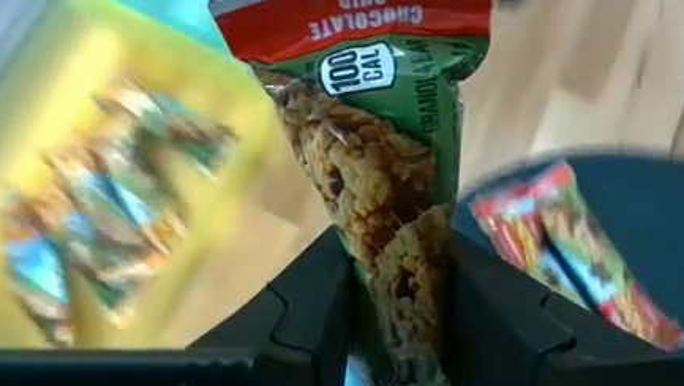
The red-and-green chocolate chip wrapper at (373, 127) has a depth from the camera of 8.1cm.
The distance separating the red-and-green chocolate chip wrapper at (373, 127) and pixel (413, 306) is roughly 3.1cm.
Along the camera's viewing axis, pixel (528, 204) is 34.9cm out.
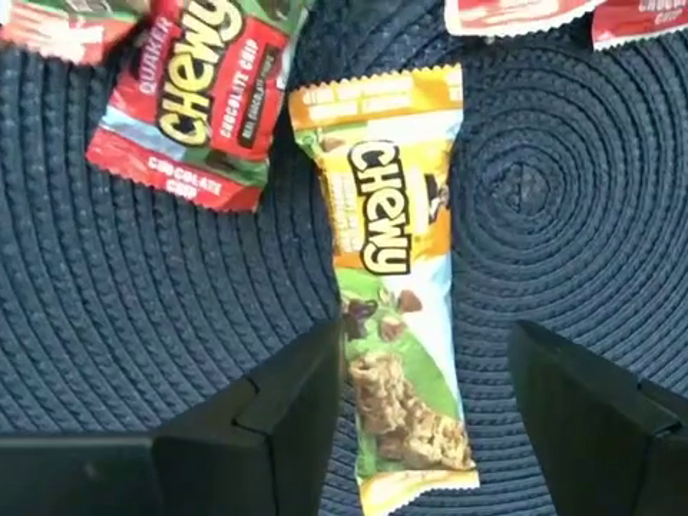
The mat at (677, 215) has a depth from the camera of 14.2cm.
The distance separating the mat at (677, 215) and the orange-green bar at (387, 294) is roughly 10.2cm.
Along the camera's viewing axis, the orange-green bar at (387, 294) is 12.8cm out.
